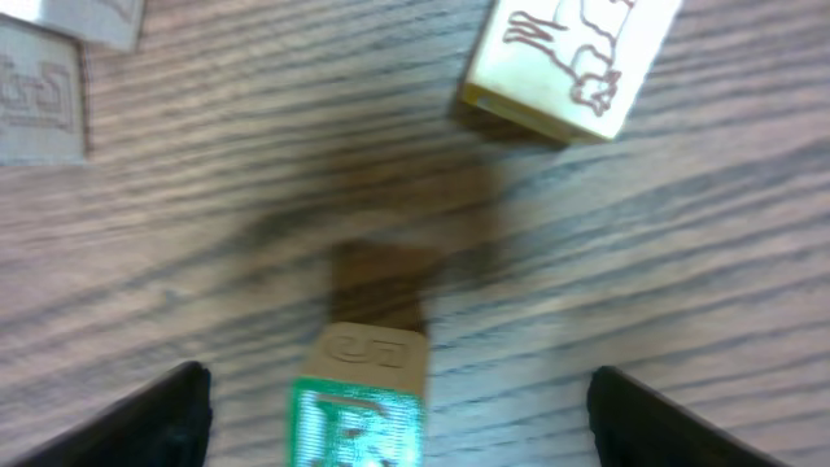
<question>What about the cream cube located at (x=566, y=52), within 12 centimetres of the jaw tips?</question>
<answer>yes</answer>
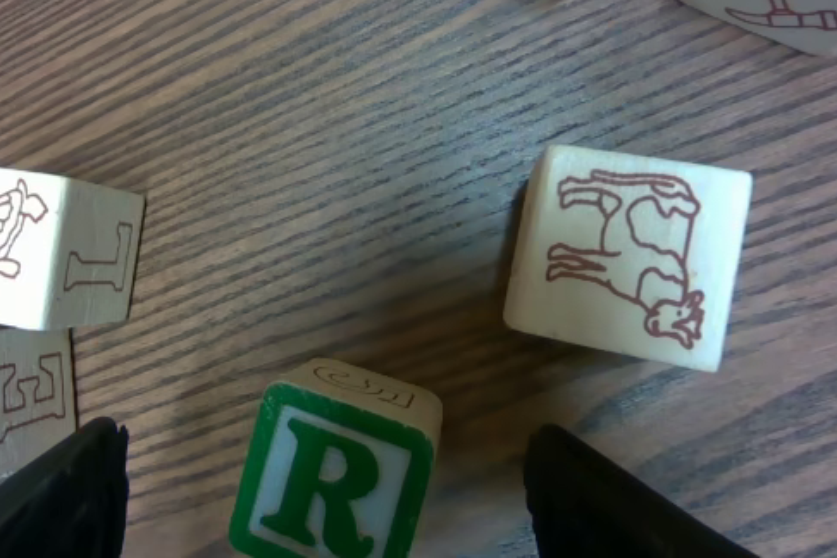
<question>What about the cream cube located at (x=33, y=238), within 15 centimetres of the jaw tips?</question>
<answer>yes</answer>
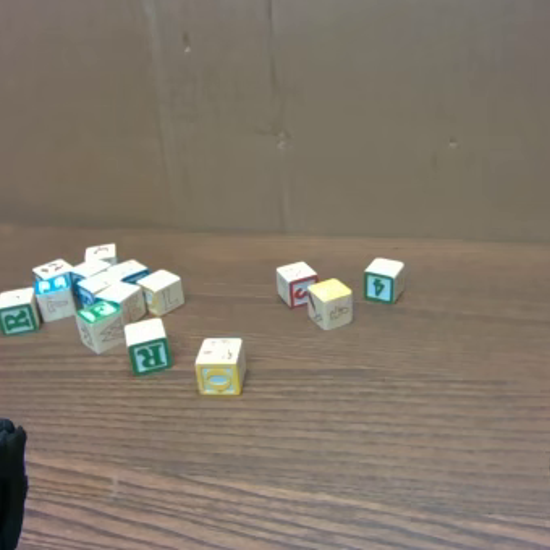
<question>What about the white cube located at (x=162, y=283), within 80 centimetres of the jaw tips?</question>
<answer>yes</answer>
